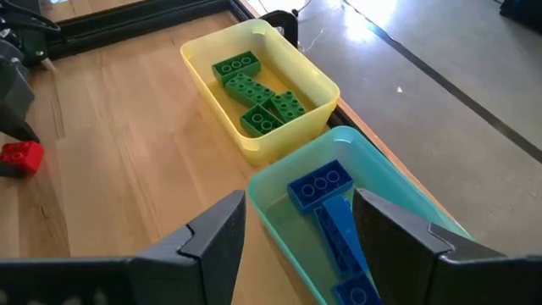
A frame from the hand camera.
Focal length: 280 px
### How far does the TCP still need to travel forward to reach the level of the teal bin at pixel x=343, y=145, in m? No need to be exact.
0.18 m

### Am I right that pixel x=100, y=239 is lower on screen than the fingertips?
Yes

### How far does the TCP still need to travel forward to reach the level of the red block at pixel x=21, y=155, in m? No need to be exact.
0.19 m

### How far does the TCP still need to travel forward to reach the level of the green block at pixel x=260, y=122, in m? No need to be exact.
0.24 m

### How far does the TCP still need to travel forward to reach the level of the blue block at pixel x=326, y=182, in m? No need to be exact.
0.17 m

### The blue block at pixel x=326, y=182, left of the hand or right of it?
Right

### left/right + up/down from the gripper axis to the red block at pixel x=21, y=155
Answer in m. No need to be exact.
0.30 m left and 0.06 m down

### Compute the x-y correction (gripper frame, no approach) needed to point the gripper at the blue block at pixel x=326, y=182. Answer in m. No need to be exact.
0.04 m right and 0.08 m down

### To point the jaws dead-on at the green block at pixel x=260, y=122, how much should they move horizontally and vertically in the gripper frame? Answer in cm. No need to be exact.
3 cm left and 3 cm down

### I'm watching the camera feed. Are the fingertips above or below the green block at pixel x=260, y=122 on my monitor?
Below

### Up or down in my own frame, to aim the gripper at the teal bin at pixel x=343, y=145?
Down

